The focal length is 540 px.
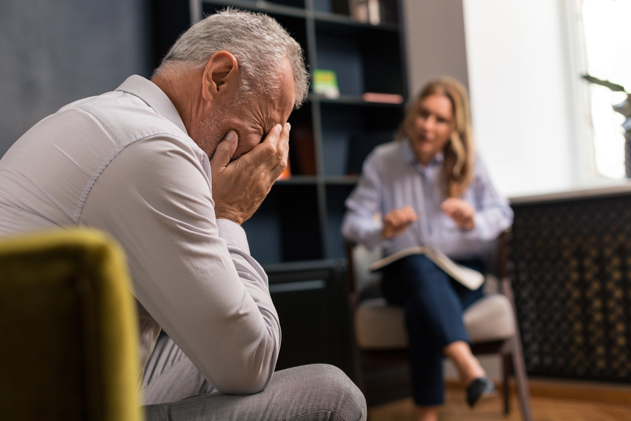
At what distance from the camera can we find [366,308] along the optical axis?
6.89 feet

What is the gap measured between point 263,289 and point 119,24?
2.06 metres

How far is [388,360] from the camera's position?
2.05 meters

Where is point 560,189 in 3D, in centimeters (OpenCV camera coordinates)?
(126, -11, 279)

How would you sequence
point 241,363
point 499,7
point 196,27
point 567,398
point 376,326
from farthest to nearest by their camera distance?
point 499,7 > point 567,398 > point 376,326 > point 196,27 > point 241,363

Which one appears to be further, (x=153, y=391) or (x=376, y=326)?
(x=376, y=326)

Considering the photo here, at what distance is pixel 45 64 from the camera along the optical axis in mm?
2180

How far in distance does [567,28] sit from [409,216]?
1.92m

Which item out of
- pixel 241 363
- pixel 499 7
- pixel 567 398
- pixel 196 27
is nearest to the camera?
pixel 241 363

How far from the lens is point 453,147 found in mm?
2285

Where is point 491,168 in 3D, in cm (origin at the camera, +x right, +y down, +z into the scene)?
(94, -22, 291)

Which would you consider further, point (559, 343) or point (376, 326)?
point (559, 343)

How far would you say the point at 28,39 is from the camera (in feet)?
6.98

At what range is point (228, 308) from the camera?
636 millimetres

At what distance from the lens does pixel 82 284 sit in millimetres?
244

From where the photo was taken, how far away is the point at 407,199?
2.35 metres

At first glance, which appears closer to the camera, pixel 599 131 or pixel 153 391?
pixel 153 391

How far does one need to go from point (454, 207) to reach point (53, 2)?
181 centimetres

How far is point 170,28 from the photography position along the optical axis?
2480mm

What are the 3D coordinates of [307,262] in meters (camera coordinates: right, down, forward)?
(-0.04, 0.24, 2.51)

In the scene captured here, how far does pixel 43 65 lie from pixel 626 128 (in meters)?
2.31

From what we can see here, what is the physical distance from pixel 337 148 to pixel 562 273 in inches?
53.8

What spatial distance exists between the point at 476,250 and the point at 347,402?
1.61 metres
